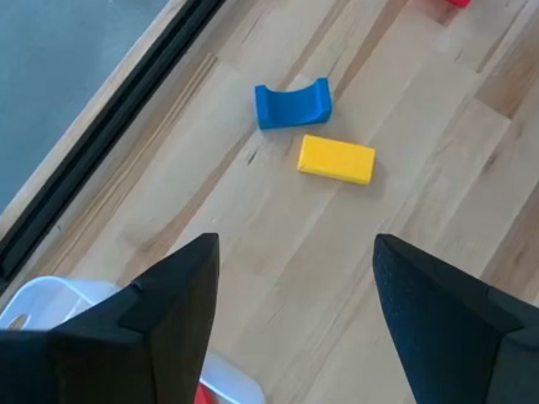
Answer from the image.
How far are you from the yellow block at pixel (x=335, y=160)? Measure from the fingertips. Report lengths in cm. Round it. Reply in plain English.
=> The yellow block at pixel (x=335, y=160) is 23 cm away.
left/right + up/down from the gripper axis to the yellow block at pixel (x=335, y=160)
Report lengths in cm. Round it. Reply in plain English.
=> To line the gripper up with the yellow block at pixel (x=335, y=160) in its own frame, it should move 5 cm right and 4 cm down.
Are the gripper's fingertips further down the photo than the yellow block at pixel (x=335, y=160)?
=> Yes.
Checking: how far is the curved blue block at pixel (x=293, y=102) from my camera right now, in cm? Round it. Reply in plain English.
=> 35 cm, roughly.
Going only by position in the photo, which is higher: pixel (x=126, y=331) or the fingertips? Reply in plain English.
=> In the photo, the fingertips appear higher than pixel (x=126, y=331).
